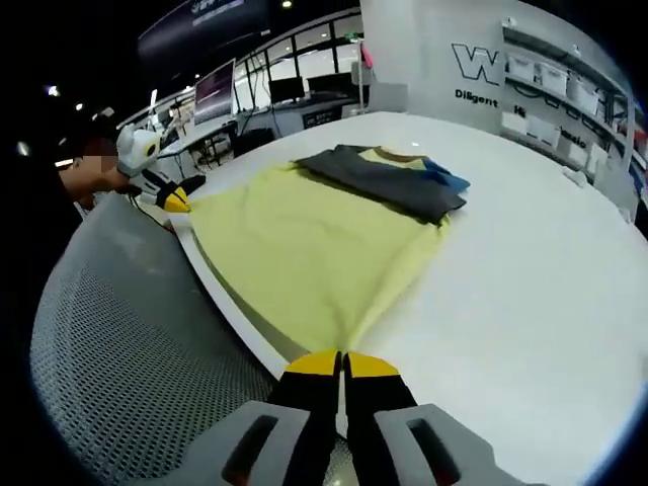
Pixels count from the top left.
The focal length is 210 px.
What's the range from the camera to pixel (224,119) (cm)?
57.4 centimeters.
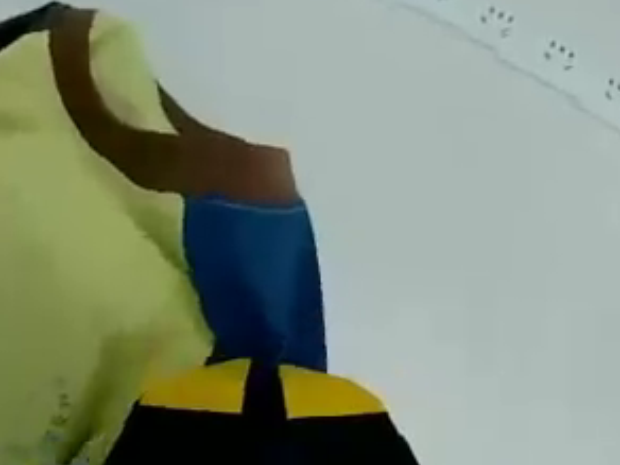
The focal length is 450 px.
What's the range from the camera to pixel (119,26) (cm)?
17.1 centimeters.
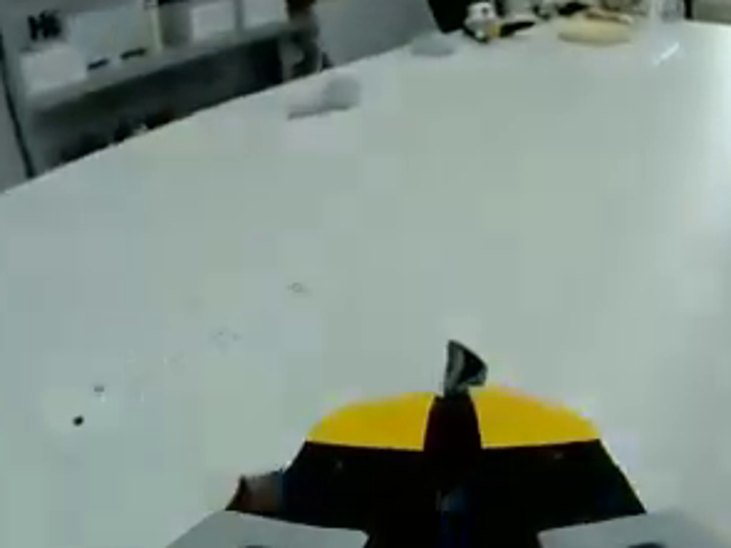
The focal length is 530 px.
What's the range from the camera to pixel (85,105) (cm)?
210.4 centimeters.
